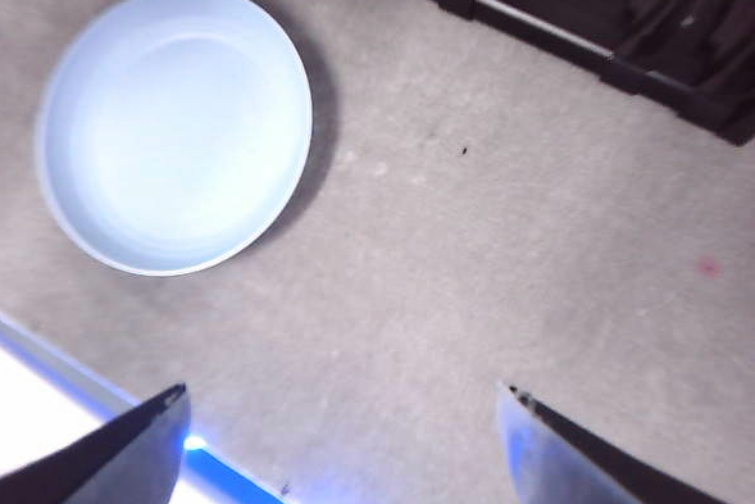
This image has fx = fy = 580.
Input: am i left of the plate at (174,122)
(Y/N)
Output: N
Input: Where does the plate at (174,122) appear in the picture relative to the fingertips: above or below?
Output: In the picture, the plate at (174,122) is above the fingertips.
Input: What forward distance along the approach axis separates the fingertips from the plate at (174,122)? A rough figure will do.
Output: The gripper's remaining advance to be level with the plate at (174,122) is 31 centimetres.
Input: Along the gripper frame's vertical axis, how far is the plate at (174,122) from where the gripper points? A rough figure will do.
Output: The TCP, moving up or down in the gripper frame to center on the plate at (174,122), needs to go 3 centimetres up.
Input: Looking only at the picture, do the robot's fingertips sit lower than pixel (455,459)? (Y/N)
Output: N.
